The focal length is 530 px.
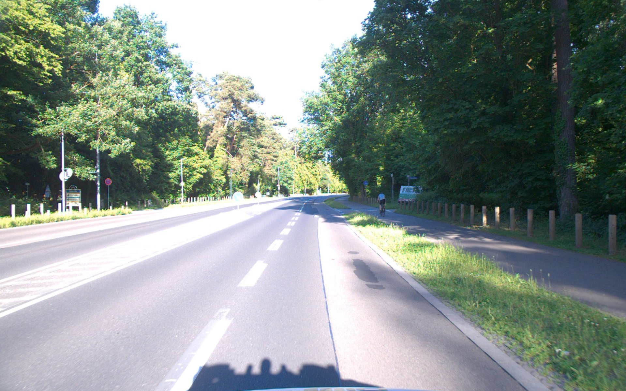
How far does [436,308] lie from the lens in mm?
7232

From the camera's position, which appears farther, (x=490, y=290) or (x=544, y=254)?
(x=544, y=254)

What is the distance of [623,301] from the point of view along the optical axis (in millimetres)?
7360

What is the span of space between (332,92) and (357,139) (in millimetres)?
7380

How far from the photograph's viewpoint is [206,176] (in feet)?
258

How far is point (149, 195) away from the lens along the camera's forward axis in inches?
2284

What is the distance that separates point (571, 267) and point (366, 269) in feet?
13.6

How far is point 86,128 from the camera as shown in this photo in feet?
109

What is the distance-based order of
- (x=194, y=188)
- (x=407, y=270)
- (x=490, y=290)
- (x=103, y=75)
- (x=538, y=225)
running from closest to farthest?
(x=490, y=290), (x=407, y=270), (x=538, y=225), (x=103, y=75), (x=194, y=188)

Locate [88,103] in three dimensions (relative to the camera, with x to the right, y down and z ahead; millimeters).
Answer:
(-15344, -5693, 35241)

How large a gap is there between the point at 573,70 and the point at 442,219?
16.4 m

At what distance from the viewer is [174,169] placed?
65736 millimetres

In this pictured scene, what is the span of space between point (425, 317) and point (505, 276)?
3.38 m

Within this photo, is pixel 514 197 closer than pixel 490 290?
No

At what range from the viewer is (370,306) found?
728 cm

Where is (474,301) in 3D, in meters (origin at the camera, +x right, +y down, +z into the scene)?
(2.26, 1.50, 7.61)

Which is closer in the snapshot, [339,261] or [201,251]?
[339,261]

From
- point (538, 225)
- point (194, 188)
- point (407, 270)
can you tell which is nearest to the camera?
point (407, 270)

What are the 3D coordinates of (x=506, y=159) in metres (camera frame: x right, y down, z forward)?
(8.24, -1.39, 23.04)

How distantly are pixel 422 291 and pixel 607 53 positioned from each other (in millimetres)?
8319

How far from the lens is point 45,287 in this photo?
8501 mm

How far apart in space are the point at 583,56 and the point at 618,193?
12.6 feet

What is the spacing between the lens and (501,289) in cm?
823
